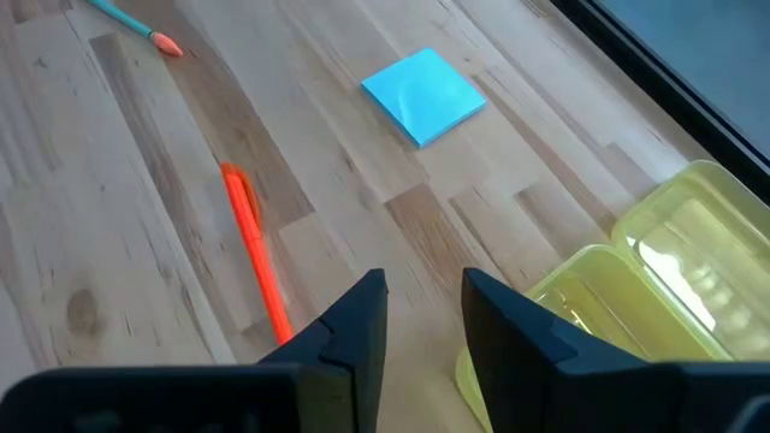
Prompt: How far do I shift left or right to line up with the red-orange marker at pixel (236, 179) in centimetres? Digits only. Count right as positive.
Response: -12.1

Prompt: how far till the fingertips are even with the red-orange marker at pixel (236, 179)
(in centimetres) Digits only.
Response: 16.7

